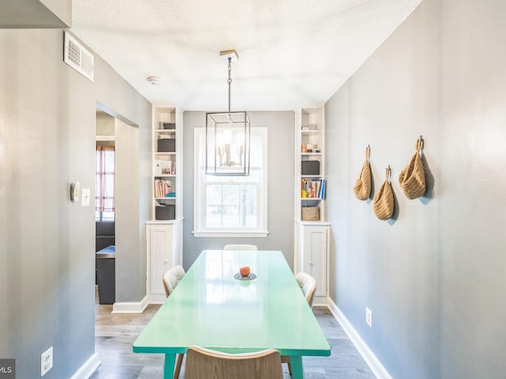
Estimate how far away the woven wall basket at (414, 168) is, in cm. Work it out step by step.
Opposite edges: (418, 138), (422, 196)
Real span ≈ 33.9 cm
Span in the image = √((422 − 418)² + (196 − 138)²) = 58 px
Focal length ≈ 270 px
Distance from the camera = focal length × real span / span in the image = 270 × 33.9 / 58 = 157.8 cm
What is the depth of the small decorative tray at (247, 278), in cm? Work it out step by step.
Opposite edges: (233, 276), (257, 276)
Real span ≈ 17.6 cm
Span in the image = 257 − 233 = 24 px
Distance from the camera = focal length × real span / span in the image = 270 × 17.6 / 24 = 198.0 cm
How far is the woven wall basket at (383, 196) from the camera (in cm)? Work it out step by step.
Opposite edges: (386, 167), (386, 220)
Real span ≈ 38.4 cm
Span in the image = 220 − 167 = 53 px
Distance from the camera = focal length × real span / span in the image = 270 × 38.4 / 53 = 195.6 cm
